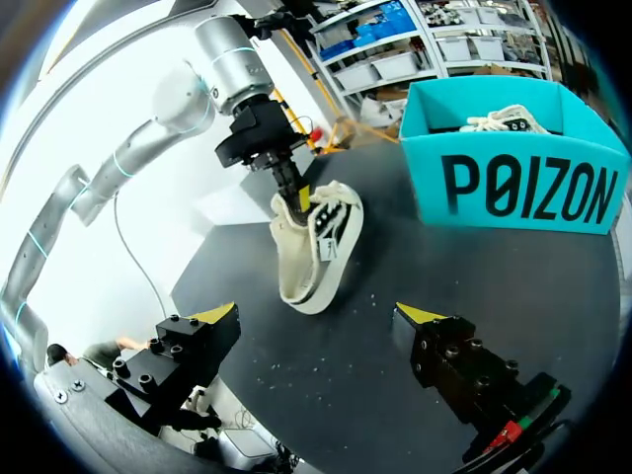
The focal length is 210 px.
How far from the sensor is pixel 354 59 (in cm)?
200.8

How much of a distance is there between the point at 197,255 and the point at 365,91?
2451mm

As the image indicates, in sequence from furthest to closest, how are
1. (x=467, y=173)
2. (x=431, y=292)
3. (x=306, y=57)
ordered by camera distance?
1. (x=306, y=57)
2. (x=431, y=292)
3. (x=467, y=173)

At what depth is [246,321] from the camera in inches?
14.69

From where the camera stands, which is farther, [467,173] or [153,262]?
[153,262]

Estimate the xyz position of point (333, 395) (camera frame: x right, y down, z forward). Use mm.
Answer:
(19, 207, 212)

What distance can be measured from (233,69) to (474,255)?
1.384 feet

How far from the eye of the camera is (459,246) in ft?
0.82

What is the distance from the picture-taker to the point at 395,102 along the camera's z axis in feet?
5.81

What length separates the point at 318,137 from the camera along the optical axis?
2200 mm

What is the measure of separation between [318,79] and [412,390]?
225.0cm

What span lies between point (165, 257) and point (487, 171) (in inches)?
67.44

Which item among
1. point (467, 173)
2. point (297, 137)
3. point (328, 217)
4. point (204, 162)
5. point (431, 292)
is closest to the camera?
point (467, 173)

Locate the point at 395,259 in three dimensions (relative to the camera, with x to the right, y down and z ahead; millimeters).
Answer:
(116, 36, 300)

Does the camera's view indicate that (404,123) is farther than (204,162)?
No

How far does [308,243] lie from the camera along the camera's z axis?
13.01 inches

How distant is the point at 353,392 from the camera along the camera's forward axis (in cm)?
20.4

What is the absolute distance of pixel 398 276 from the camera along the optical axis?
0.28 meters

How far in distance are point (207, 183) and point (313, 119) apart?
4.509 ft

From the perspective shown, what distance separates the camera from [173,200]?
1268 mm

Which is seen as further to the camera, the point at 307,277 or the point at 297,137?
the point at 307,277

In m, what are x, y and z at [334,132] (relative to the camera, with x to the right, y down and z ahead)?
(0.176, -1.130, 2.116)

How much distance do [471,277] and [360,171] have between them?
0.37 meters
